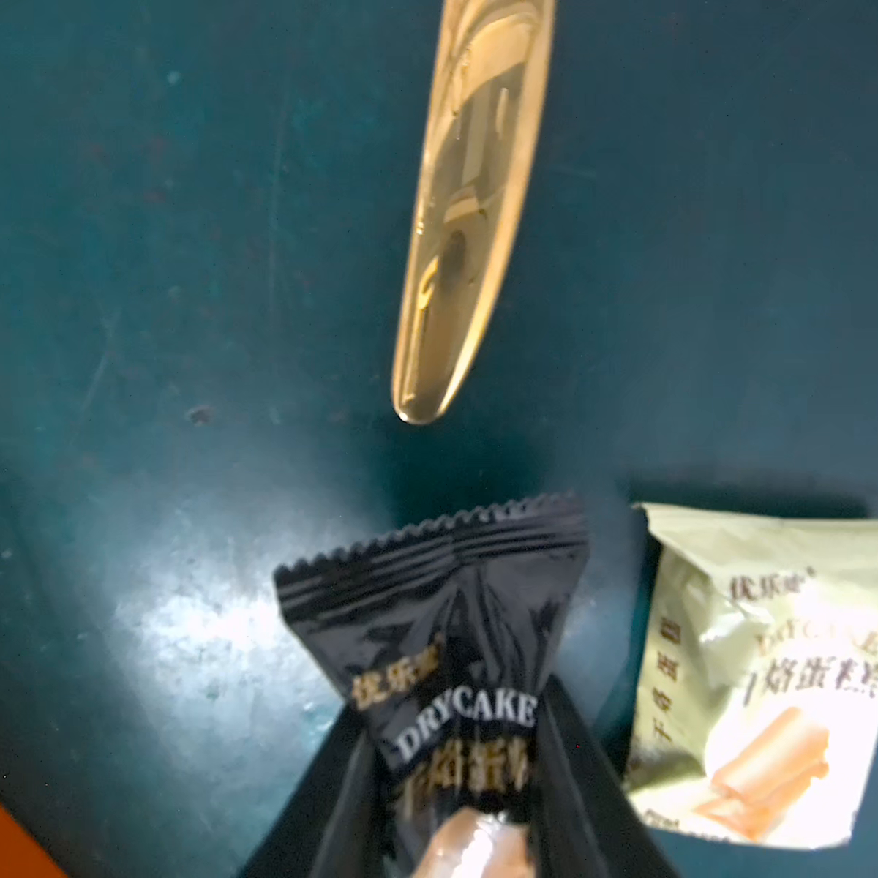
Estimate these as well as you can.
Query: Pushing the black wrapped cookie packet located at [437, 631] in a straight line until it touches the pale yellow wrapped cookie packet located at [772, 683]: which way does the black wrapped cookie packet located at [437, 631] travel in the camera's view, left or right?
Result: right
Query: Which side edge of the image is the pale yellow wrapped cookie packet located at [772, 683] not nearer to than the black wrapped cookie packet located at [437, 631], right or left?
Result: left
